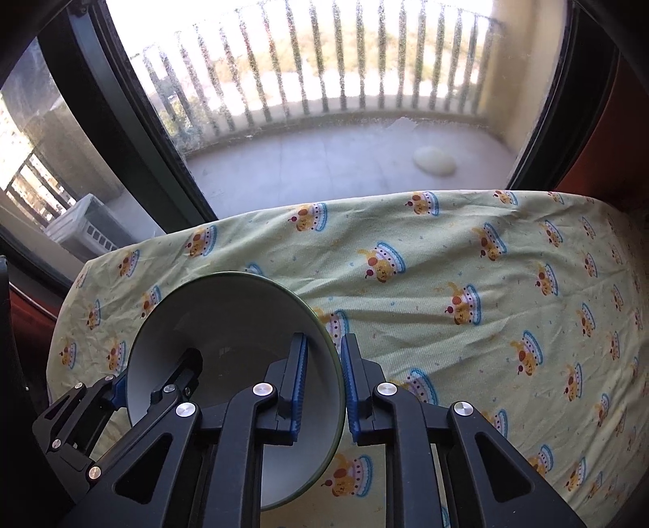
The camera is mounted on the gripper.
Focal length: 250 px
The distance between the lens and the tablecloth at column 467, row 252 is 0.202 m.
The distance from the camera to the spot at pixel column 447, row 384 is 0.159 m.
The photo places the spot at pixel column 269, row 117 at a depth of 0.332 m.
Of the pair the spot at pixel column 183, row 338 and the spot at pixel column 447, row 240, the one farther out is the spot at pixel column 447, row 240.
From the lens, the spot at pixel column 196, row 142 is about 0.343 m away.
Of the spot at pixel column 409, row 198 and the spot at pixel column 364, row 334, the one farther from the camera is the spot at pixel column 409, row 198.
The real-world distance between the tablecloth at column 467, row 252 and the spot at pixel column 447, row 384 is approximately 0.120 m.
